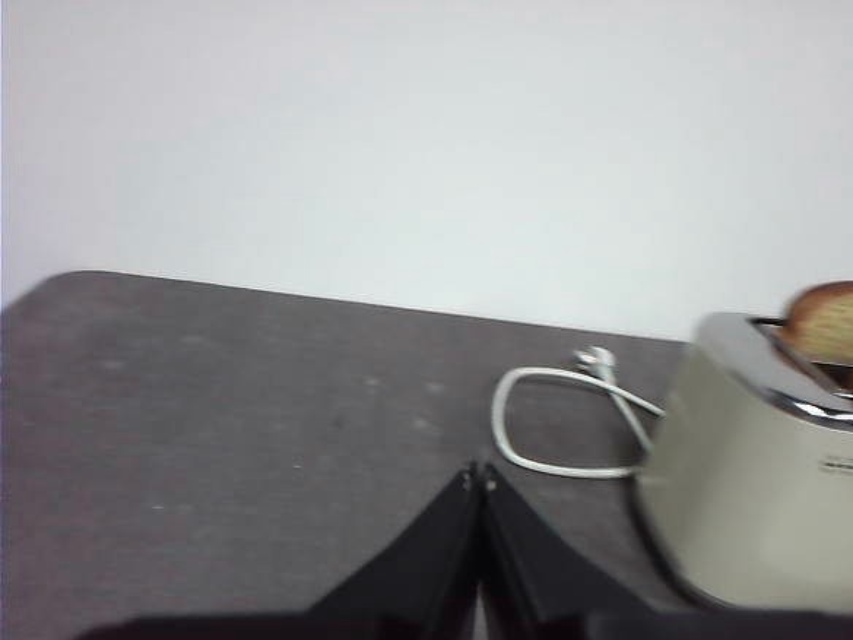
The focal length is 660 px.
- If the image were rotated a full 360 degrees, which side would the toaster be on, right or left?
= right
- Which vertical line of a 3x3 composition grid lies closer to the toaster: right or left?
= right
